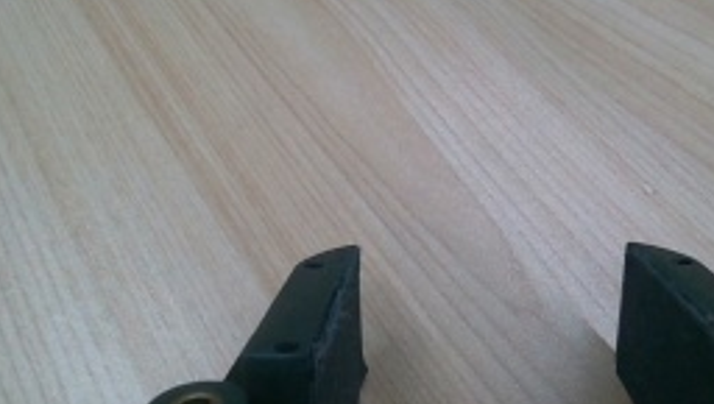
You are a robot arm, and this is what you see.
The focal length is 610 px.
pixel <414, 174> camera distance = 13.4 centimeters.
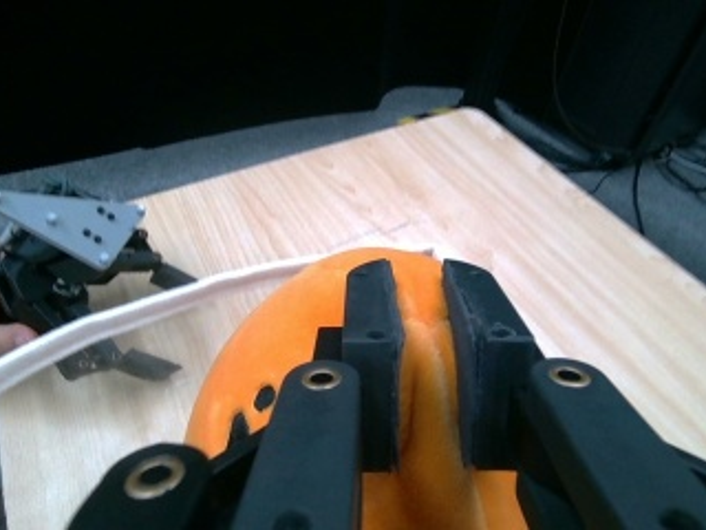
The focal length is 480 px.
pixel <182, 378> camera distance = 37.4 centimeters.
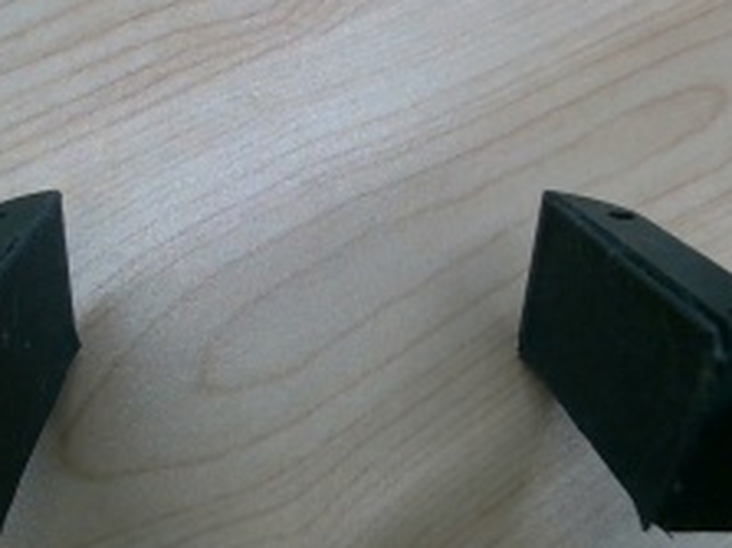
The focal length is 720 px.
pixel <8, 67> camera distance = 11.7 centimeters.
